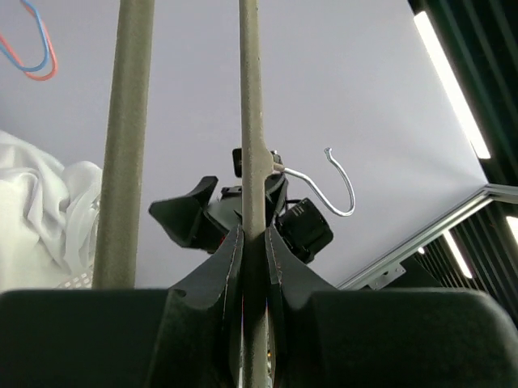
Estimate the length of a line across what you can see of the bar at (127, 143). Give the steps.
Real size: about 1.1 cm
Edges: (106, 142), (143, 145)
Apparent size = sqrt((143 - 106)^2 + (145 - 142)^2) = 37 px
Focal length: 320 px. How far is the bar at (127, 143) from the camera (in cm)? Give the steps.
Distance from the camera = focal length * real size / apparent size = 320 * 1.1 / 37 = 9.5 cm
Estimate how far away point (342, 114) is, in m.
0.757
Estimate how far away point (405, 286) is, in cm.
91.0
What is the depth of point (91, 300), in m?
0.034
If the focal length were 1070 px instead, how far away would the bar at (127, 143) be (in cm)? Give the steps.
Distance from the camera = focal length * real size / apparent size = 1070 * 1.1 / 37 = 31.8 cm
